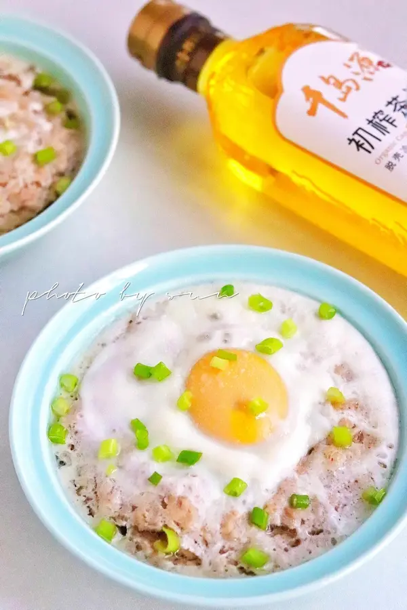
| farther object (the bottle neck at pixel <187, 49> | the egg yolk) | the bottle neck |
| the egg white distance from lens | 38.9 cm |
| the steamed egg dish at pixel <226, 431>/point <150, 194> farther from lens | point <150, 194> |
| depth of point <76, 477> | 36.0 cm |
